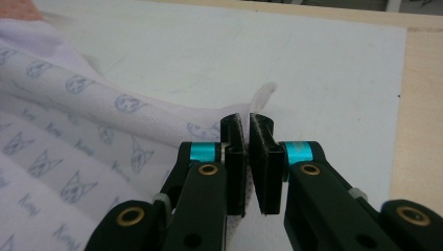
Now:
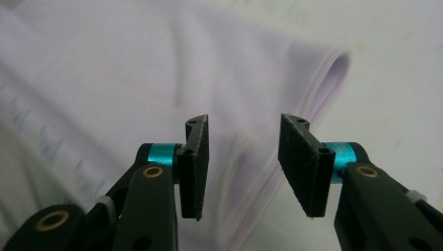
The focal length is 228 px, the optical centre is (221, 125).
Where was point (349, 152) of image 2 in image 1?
on the gripper
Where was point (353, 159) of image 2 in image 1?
on the gripper
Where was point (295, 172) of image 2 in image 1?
on the gripper
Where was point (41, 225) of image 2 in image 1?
on the gripper
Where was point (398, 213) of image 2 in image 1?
on the gripper
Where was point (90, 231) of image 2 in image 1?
on the gripper
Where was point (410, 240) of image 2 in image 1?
on the gripper
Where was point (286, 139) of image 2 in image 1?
on the gripper
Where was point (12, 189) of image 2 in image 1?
out of view
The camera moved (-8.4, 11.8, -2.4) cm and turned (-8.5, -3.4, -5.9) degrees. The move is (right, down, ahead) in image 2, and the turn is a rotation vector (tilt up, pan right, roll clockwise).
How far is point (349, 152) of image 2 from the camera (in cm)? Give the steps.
In image 1: it moves with the camera, so can't triangulate
Depth by eye ≈ 7.5 cm
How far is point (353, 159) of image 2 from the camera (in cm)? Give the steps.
In image 1: it moves with the camera, so can't triangulate
Depth by eye ≈ 7.3 cm
